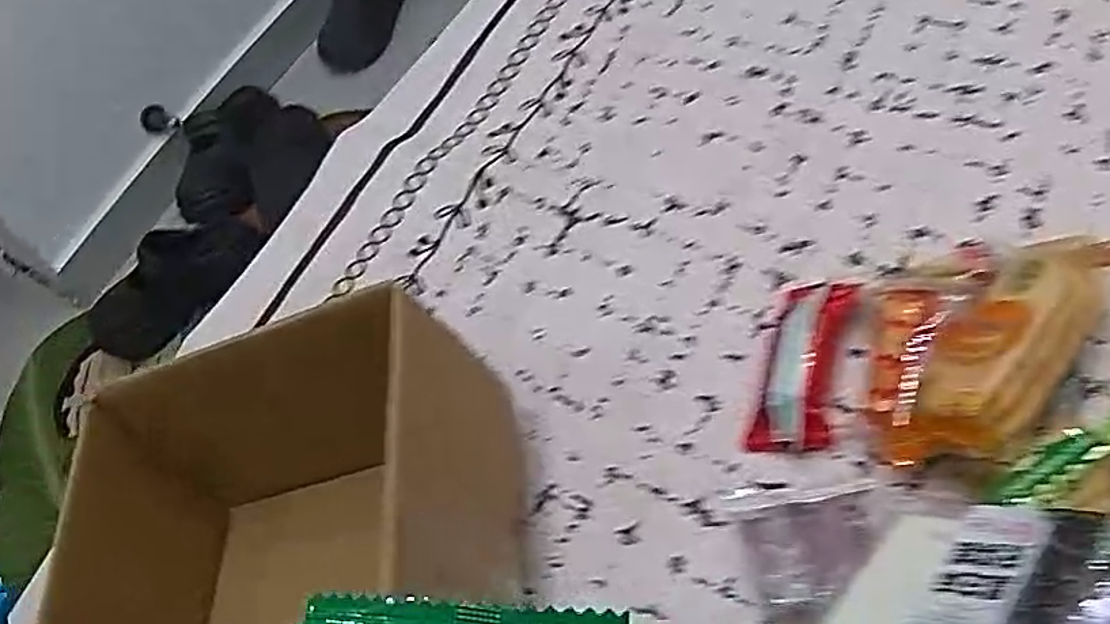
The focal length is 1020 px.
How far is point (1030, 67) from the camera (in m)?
0.360
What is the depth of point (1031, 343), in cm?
27.8
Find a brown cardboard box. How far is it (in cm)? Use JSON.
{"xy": [338, 445], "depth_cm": 41.7}
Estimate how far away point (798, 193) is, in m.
0.395
